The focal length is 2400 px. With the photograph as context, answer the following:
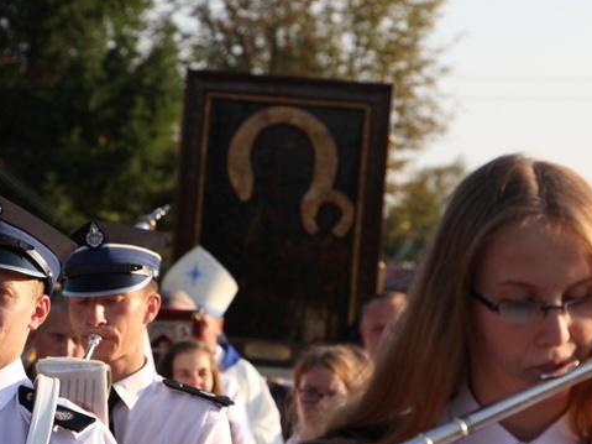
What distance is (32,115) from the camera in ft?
176

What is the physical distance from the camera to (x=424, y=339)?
4.35m

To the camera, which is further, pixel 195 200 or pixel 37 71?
pixel 37 71

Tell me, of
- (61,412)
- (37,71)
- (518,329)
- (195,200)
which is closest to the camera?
(518,329)

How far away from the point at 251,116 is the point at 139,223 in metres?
16.4

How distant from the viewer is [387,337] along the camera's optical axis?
4.57m

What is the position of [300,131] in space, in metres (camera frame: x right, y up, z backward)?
(0.06, 1.02, -27.05)

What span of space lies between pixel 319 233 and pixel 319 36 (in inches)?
1166

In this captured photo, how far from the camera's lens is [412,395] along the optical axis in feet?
14.3

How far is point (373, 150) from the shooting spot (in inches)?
1067

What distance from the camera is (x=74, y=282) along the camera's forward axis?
306 inches

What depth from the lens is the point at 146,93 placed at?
53969 millimetres

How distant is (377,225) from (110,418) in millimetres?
19502

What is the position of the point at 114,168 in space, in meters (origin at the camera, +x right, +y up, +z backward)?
(-4.07, 1.19, -53.69)

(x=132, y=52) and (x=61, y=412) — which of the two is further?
(x=132, y=52)

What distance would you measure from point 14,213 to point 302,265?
67.5 feet

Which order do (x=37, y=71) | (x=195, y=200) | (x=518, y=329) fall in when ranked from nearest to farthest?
(x=518, y=329), (x=195, y=200), (x=37, y=71)

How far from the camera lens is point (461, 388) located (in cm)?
438

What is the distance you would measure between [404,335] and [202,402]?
3300 millimetres

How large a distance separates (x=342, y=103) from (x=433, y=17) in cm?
3160

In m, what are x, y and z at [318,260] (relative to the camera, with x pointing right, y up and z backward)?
(0.25, -0.43, -26.94)

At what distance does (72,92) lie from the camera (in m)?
53.7

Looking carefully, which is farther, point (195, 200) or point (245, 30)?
point (245, 30)
